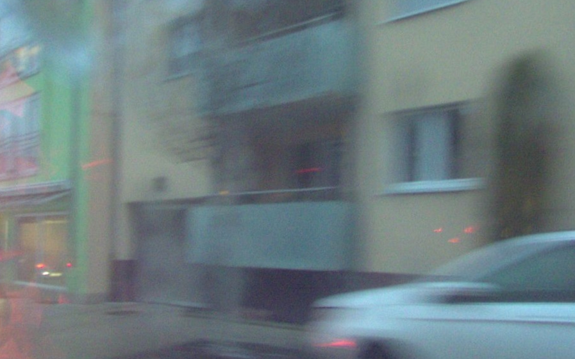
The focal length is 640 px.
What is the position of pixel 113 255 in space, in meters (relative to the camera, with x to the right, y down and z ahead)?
(-4.21, 1.79, 15.02)

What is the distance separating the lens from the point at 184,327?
35.7 ft

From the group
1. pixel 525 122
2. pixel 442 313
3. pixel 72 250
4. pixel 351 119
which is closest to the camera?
pixel 442 313

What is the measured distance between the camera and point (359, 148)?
36.4 ft

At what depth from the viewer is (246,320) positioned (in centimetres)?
1127

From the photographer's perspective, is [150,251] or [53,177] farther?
[53,177]

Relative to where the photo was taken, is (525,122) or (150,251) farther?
(150,251)

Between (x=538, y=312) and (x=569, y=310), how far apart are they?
0.20 meters

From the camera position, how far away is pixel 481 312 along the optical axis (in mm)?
4928

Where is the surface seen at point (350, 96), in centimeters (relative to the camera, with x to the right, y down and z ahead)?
(100, -134, 1106)

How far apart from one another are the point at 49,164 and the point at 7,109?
3219mm

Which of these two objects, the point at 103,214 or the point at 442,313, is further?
the point at 103,214

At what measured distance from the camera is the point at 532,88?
28.7ft

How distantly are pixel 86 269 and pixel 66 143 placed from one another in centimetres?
321

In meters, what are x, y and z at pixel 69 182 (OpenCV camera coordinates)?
(-5.36, 0.05, 15.22)

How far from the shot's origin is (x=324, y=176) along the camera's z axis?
537 inches

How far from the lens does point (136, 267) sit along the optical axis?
49.8 feet

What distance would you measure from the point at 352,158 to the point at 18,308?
8.67 metres

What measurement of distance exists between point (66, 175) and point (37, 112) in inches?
127

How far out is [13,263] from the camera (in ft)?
40.3

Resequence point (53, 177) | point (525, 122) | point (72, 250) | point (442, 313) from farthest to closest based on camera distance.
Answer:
point (53, 177) > point (72, 250) > point (525, 122) > point (442, 313)

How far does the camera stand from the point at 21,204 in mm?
16907

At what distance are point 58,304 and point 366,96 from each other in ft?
29.4
